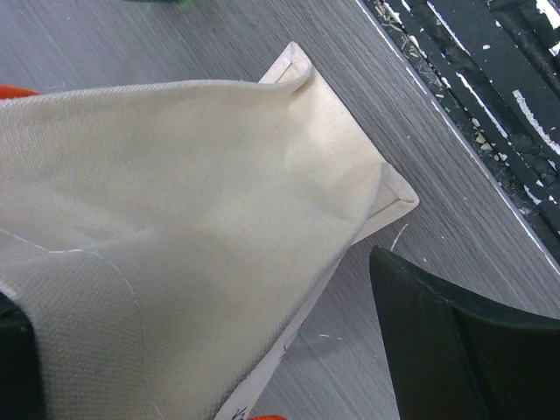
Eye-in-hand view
What is the depth value of the surface at (x=463, y=199)? Report lengths in inches. Reply in plain English.
Estimated at 9.1 inches.
From the camera's point of view, is the surface at (x=79, y=104) more than 10 inches away?
no
Using depth, how far is the surface at (x=79, y=104) from the surface at (x=503, y=34)? Report lengths in inches. Reply in plain English.
roughly 8.6 inches
Say how much deeper the surface at (x=314, y=39) sits than the surface at (x=503, y=34). Report lengths in inches. Reply in plain English.
2.2 inches.
How far is the surface at (x=531, y=236) from where the picture was taken? Report lengths in inches. Reply in plain English.
Estimated at 8.5 inches.
Estimate the distance from the camera to the surface at (x=129, y=211). Report lengths in inches. Reply in plain English.
The camera is 5.8 inches from the surface at (x=129, y=211).
Q: distance between the surface at (x=463, y=199) and the surface at (x=129, y=211)? Report lengths in inches. Reply in plain English.
About 8.1 inches apart.
